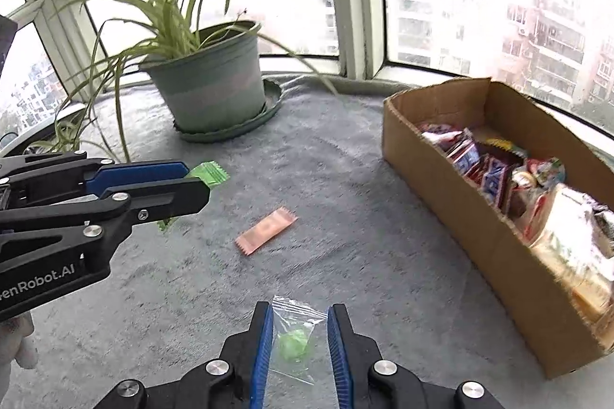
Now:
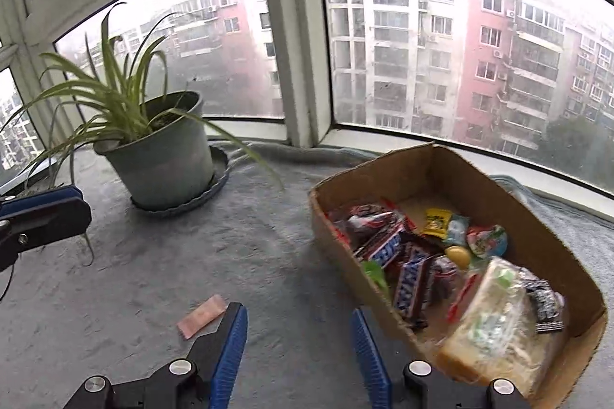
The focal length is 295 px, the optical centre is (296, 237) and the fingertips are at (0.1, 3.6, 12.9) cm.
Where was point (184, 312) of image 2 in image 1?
[244, 227]
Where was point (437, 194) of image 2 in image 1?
[494, 127]
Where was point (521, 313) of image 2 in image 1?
[592, 230]
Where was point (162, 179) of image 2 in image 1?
[213, 99]
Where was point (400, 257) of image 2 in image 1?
[480, 167]
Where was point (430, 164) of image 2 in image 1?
[488, 98]
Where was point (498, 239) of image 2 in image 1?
[558, 170]
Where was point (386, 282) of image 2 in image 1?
[475, 184]
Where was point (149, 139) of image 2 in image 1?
[204, 55]
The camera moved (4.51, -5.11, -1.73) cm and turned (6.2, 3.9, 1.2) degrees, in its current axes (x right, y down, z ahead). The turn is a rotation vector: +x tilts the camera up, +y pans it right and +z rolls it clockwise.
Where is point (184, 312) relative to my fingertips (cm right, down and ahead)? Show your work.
Same point in image 1: (244, 227)
Lens distortion: too large to triangulate
Estimated depth ~ 25.6 cm
Right of the camera ~ -10.5 cm
Down from the camera ~ 7.1 cm
From the fingertips = (right, down, depth) - fingertips = (-10.5, 7.1, 25.6) - (0.1, 3.6, 12.9) = (-10.6, 3.5, 12.7) cm
Between the fingers? no
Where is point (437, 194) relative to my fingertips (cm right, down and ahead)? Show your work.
Same point in image 1: (494, 127)
Lens distortion: too large to triangulate
Estimated depth ~ 31.2 cm
Right of the camera ~ 16.4 cm
Down from the camera ~ -5.0 cm
From the fingertips = (right, down, depth) - fingertips = (16.4, -5.0, 31.2) - (0.1, 3.6, 12.9) = (16.3, -8.6, 18.3) cm
Between the fingers? no
